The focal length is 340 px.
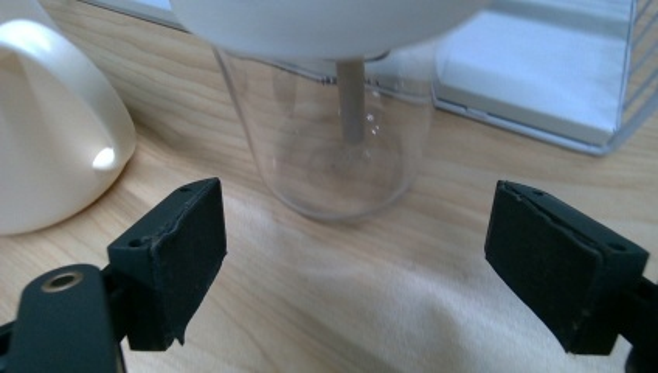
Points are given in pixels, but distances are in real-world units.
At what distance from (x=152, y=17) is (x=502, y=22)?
23.5 centimetres

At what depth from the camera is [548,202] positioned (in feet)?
0.25

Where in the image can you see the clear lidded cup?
(334, 132)

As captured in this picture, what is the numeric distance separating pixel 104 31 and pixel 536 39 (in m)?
0.29

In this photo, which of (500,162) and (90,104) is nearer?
(90,104)

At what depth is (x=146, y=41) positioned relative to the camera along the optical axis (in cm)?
23.7

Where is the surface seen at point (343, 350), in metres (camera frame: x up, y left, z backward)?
(-0.057, -0.005, -0.116)

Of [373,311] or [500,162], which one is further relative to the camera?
[500,162]

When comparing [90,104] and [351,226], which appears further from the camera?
[351,226]

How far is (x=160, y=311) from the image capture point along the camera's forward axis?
6.4 cm

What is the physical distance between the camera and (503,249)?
3.34 inches

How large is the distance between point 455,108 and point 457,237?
70 millimetres

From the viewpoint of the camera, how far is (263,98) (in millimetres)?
193

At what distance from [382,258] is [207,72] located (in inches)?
6.28

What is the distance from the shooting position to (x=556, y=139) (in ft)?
0.51

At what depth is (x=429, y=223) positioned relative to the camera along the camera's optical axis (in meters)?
0.14

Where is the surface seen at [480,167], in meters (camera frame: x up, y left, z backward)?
(0.009, -0.070, -0.155)

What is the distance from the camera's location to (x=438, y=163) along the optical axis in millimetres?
158
